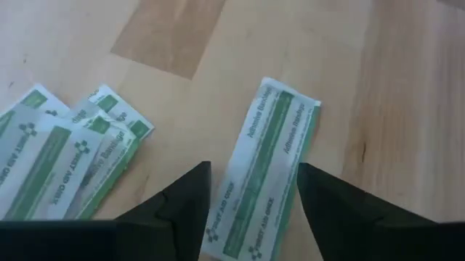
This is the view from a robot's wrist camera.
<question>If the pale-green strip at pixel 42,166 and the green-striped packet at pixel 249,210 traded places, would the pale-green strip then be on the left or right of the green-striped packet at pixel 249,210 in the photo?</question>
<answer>Right.</answer>
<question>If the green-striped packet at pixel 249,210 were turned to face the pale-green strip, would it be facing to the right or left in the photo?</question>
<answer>Left.</answer>
